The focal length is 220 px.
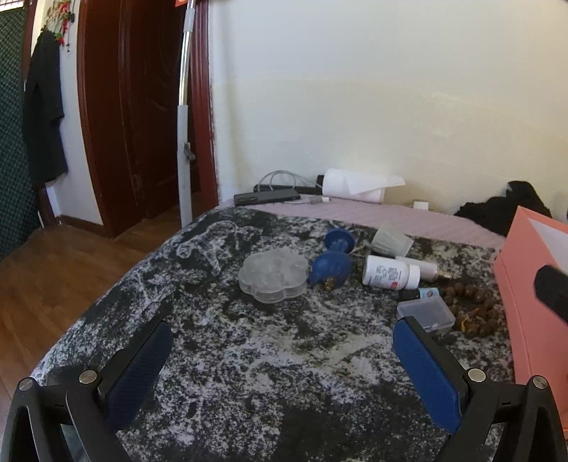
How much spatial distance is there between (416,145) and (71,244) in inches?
82.29

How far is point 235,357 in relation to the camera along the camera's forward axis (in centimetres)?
24.9

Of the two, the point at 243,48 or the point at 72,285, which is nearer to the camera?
the point at 243,48

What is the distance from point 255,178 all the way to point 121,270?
0.899m

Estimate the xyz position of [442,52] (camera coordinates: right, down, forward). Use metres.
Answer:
(0.407, -0.474, 0.418)

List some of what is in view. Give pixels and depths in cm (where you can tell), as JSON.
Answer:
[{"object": "small clear case", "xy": [426, 313]}, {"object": "clear flower-shaped box", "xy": [272, 280]}, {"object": "tipped grey cup", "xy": [391, 241], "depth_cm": 37.6}, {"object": "blue dumbbell toy", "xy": [333, 262], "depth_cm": 33.8}, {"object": "white pill bottle", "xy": [391, 273], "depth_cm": 32.1}]

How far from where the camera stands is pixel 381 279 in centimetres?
32.4

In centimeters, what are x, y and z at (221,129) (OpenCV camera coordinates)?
(-20.0, -36.1, 76.5)

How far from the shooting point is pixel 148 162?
1494mm

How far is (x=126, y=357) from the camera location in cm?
7.1

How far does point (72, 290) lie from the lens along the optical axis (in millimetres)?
983

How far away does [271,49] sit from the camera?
581 mm

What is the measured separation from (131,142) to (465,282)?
1.760m

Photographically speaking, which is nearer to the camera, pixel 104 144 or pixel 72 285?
pixel 72 285

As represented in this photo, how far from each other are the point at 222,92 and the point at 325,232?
0.577m

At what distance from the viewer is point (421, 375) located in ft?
0.247

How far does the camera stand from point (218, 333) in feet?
0.910

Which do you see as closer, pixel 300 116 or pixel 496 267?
pixel 496 267
